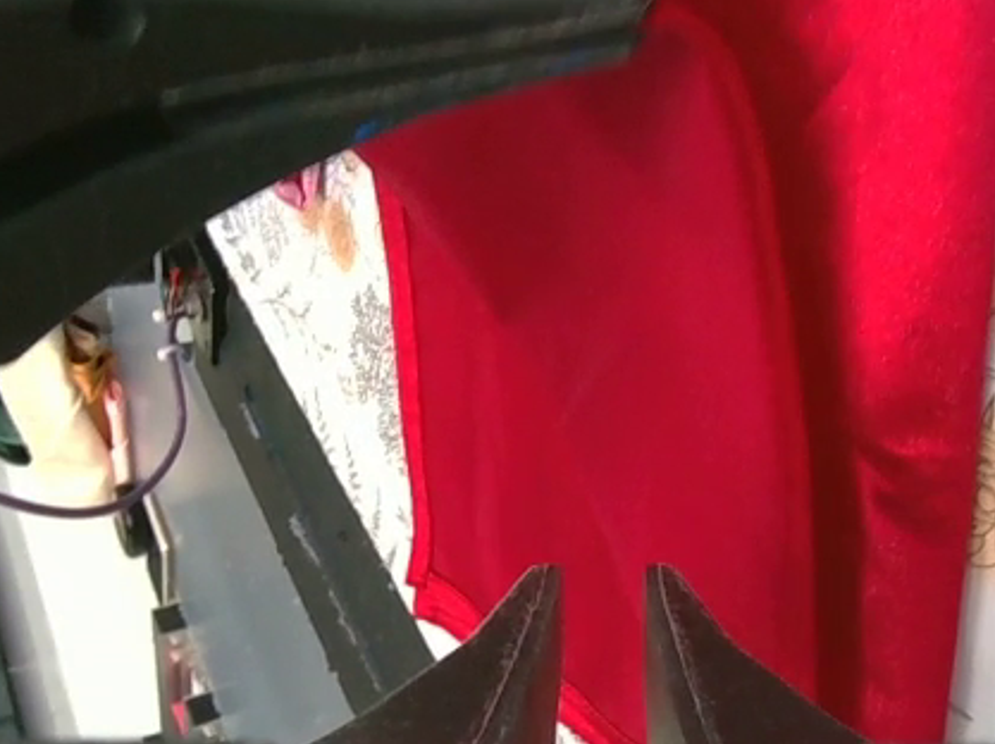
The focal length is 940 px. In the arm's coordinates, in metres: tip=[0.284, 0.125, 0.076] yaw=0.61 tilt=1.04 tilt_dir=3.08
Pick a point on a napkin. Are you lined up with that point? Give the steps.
Napkin: pixel (635, 294)
Going straight down, the gripper lands at: (851, 510)
Offset right in the picture ≈ -0.062 m
Offset up in the picture ≈ 0.036 m
Picture right, in the arm's axes = (cos(yaw), sin(yaw)) = (cos(0.61), sin(0.61)) = (0.820, 0.573)
Picture up, in the arm's axes = (-sin(yaw), cos(yaw)) = (-0.573, 0.820)
Move = offset right * picture right + offset up * picture up = -0.062 * (0.820, 0.573) + 0.036 * (-0.573, 0.820) = (-0.071, -0.006) m
Target = tip + move = (0.284, 0.125) + (-0.071, -0.006) = (0.213, 0.119) m
Length of the move = sqrt((-0.071)^2 + (-0.006)^2) = 0.071 m
Lined up (within 0.02 m)? 0.071 >= 0.02, so no
